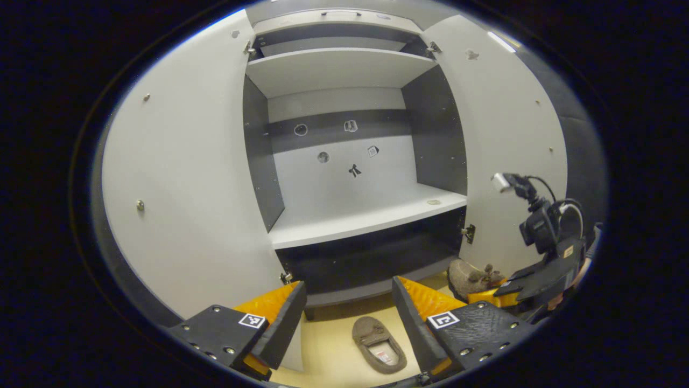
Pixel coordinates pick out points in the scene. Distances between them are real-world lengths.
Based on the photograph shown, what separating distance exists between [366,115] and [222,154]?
0.503 m

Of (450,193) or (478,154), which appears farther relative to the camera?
(450,193)

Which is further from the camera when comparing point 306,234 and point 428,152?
point 428,152

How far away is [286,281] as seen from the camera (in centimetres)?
29.7

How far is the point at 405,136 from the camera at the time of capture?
57.6cm

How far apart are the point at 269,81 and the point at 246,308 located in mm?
580

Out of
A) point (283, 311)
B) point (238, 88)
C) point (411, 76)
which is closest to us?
point (283, 311)

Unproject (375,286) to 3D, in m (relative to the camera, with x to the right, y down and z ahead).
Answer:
(0.077, 0.248, 0.364)

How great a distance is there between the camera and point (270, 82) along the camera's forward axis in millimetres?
372

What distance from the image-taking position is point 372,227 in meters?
0.319

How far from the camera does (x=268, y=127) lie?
49.5 centimetres

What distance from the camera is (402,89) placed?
20.70 inches

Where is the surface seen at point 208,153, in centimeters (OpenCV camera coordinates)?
(-15.7, -5.7, 14.7)

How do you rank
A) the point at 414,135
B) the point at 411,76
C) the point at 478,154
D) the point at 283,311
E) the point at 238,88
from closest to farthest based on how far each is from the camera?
the point at 283,311
the point at 238,88
the point at 478,154
the point at 411,76
the point at 414,135

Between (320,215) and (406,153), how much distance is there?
0.412 m

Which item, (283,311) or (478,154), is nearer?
(283,311)

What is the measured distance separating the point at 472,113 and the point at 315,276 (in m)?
0.634

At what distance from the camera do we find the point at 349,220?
1.198ft

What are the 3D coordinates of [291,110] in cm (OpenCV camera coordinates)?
(-18.2, -33.7, 50.4)

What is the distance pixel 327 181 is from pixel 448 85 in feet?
1.723

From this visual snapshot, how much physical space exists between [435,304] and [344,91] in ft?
2.201

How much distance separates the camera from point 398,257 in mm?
461

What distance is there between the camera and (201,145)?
13.1 centimetres
